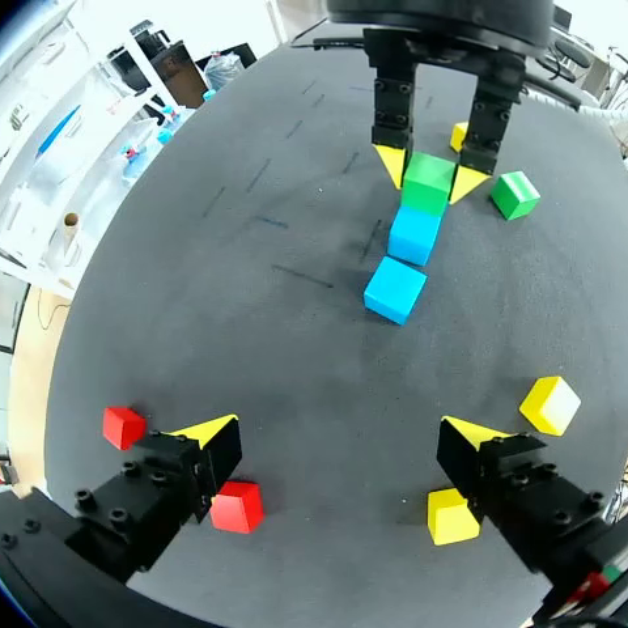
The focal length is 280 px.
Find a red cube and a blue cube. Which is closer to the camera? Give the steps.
Red cube: at (237, 504), depth ≈ 14.3 cm
Blue cube: at (391, 295), depth ≈ 16.5 cm
Depths: 14.3 < 16.5
Closer to the camera: red cube
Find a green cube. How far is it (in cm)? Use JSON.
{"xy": [516, 195], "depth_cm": 17.1}
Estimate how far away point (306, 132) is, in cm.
24.8
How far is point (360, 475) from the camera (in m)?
0.168
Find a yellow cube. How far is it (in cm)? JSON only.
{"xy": [551, 404], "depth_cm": 13.4}
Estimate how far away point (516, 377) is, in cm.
17.0
